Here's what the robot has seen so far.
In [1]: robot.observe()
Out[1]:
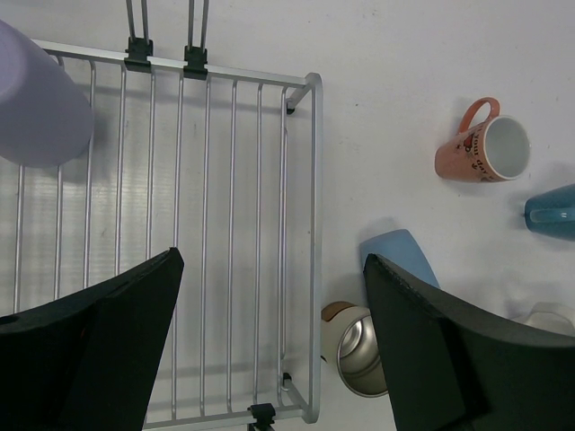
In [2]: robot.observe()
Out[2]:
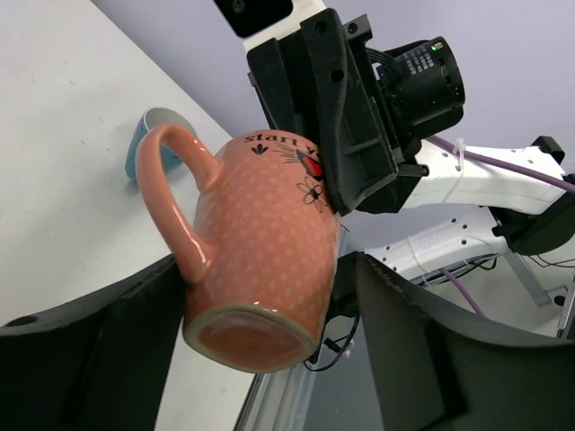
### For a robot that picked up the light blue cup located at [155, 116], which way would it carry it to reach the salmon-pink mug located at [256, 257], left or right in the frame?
right

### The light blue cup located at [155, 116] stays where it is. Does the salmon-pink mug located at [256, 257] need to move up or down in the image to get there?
up

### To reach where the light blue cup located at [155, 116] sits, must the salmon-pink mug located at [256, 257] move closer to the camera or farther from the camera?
farther

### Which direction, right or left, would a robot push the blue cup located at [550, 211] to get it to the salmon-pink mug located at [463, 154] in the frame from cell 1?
left

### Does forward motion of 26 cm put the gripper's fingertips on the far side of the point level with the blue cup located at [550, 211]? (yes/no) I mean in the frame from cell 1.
yes

